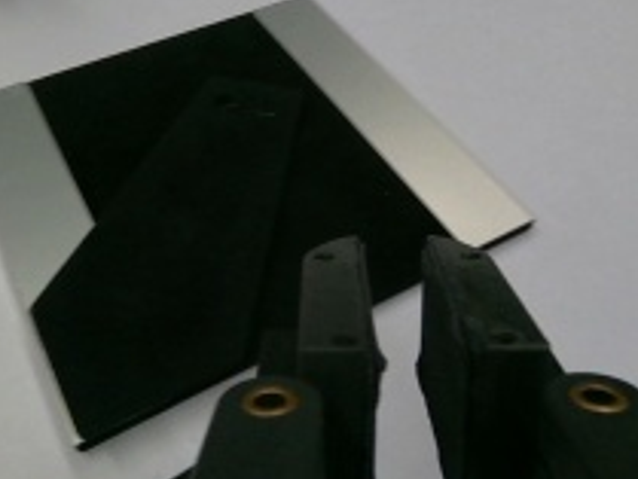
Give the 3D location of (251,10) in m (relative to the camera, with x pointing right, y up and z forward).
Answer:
(-0.030, 0.102, 0.297)

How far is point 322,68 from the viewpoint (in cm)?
27.1

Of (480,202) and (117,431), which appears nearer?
(117,431)

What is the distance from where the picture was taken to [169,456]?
0.578 feet

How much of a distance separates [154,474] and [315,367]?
113 millimetres

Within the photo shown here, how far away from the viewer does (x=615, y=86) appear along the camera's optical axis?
0.887 feet

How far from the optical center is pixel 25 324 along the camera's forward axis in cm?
20.0

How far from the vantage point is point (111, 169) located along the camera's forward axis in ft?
0.770

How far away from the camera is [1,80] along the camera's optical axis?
0.267m

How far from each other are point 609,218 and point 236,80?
147mm

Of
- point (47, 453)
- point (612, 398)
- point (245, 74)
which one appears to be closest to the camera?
point (612, 398)

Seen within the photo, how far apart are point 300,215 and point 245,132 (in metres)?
0.042

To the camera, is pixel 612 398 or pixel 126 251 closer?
pixel 612 398

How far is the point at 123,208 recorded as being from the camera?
8.66 inches

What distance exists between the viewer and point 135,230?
21.5 cm

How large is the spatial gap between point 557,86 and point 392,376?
151 mm

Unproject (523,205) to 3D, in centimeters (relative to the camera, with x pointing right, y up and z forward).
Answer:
(7.2, 1.2, 23.0)

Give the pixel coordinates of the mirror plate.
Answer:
[392, 120]
